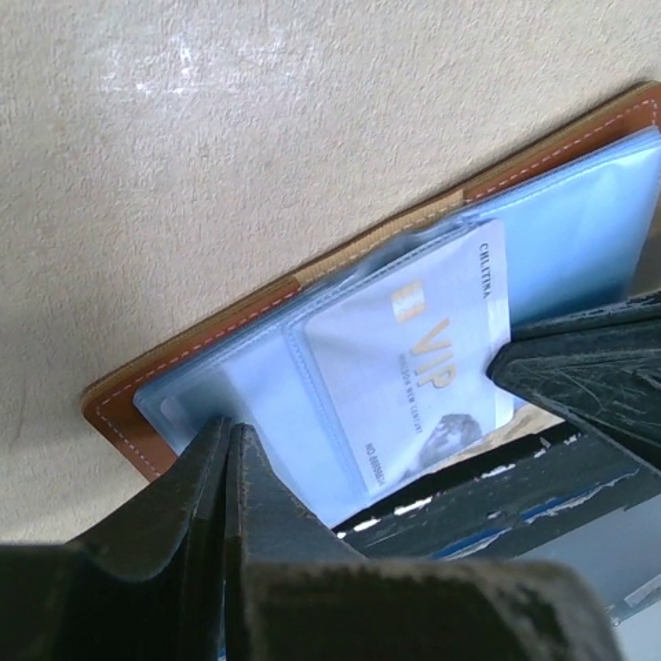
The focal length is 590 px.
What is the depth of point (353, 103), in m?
0.114
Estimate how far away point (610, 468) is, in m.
0.322
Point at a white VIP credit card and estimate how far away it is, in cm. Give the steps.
Position in the image: (408, 338)
Edges: (332, 408), (507, 322)
Size in the image = √((507 − 332)² + (408 − 322)²) = 195 px
Real size ≈ 5.5 cm
Depth = focal length × real size ÷ size in the image = 590 × 5.5 ÷ 195 = 16.6 cm
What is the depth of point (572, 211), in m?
0.147
